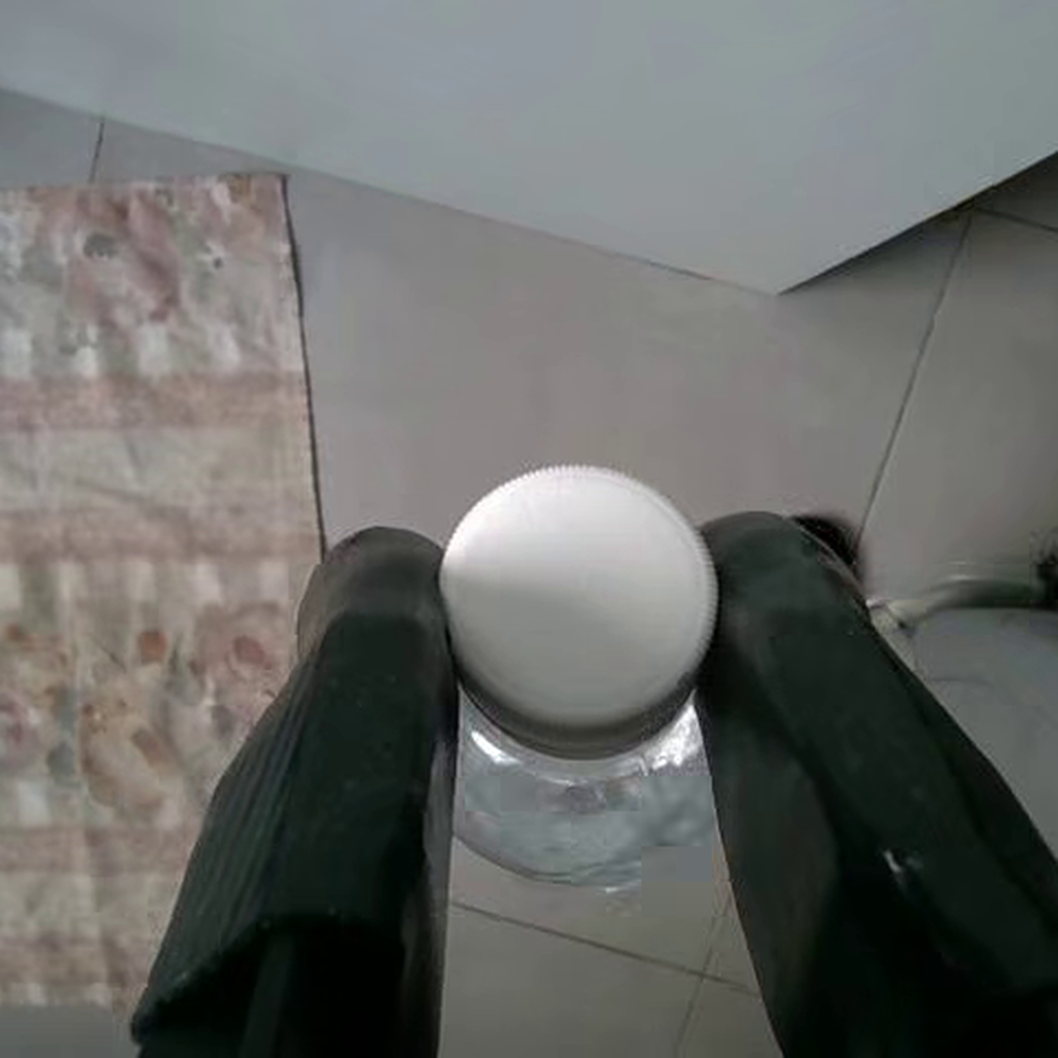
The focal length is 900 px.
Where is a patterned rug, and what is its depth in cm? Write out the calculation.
Location: (56, 479)
Edge pixels: (30, 191), (100, 1001)
Size in pixels = √((100 - 30)² + (1001 - 191)²) = 813 px
Real size ≈ 64.6 cm
Distance = focal length · real size / size in pixels = 900 · 64.6 / 813 = 71.5 cm
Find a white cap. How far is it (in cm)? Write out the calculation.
Location: (576, 574)
Edge pixels: (553, 467), (612, 750)
Size in pixels = √((612 - 553)² + (750 - 467)²) = 289 px
Real size ≈ 2.7 cm
Distance = focal length · real size / size in pixels = 900 · 2.7 / 289 = 8.4 cm
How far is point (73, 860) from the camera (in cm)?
72.0
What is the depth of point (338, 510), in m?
0.666
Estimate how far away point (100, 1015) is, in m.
0.739
